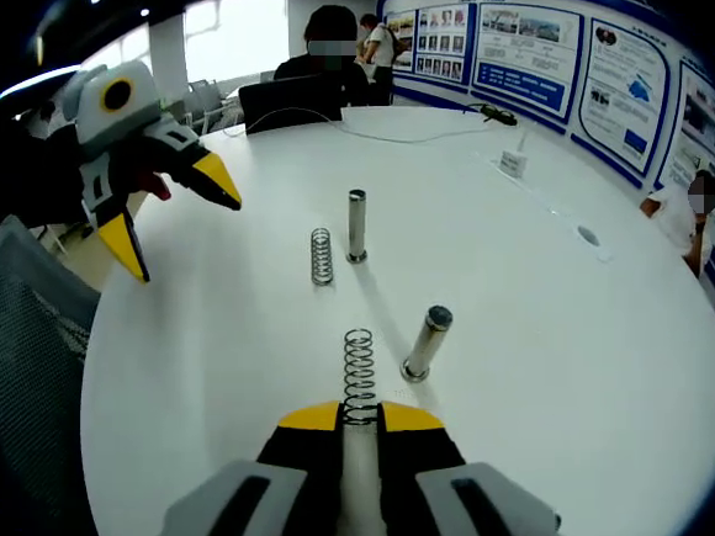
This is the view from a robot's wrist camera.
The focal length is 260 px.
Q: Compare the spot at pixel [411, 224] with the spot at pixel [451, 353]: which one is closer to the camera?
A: spot at pixel [451, 353]
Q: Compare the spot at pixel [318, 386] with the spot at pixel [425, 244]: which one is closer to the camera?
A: spot at pixel [318, 386]
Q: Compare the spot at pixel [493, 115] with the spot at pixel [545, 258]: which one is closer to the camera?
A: spot at pixel [545, 258]
